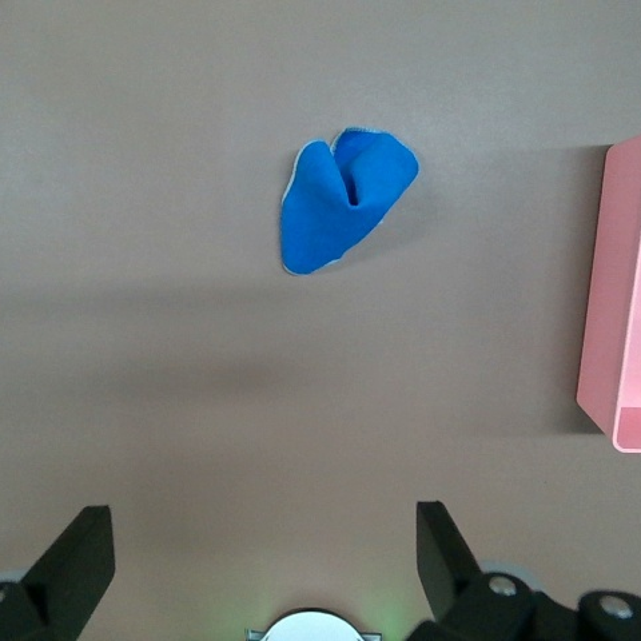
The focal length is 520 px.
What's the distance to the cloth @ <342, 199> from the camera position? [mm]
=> Approximately 490 mm.
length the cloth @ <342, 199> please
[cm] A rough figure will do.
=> Looks like 18 cm.
